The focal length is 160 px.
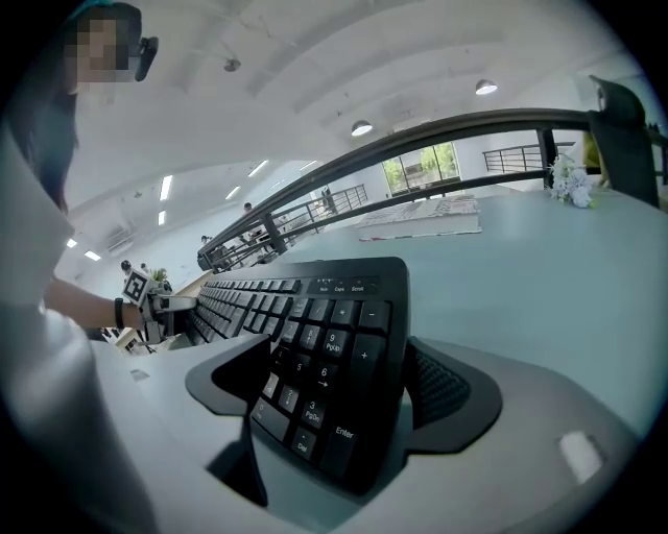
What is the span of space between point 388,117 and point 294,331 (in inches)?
245.31

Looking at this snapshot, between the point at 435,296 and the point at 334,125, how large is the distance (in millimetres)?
5807

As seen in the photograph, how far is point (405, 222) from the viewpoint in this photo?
0.951 feet

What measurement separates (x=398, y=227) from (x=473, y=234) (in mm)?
140

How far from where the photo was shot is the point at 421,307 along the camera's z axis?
0.506 feet

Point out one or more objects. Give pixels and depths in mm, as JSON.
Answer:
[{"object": "keyboard", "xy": [335, 343], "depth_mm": 95}]

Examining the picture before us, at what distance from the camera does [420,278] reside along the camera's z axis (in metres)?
0.190

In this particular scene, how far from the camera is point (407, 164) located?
17.211 ft

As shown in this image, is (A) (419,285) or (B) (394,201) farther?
(B) (394,201)

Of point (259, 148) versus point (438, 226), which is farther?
point (259, 148)

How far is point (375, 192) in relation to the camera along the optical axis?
6.162 metres

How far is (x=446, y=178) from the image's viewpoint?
15.916ft

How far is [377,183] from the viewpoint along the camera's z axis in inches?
234.72

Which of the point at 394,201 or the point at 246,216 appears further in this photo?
the point at 246,216

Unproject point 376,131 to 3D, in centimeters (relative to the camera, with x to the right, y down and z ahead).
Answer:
(139.9, -442.5, 443.7)

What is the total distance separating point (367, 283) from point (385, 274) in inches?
0.54

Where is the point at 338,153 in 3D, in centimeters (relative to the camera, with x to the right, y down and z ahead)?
(11.4, -377.9, 494.8)

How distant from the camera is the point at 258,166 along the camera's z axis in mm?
4147
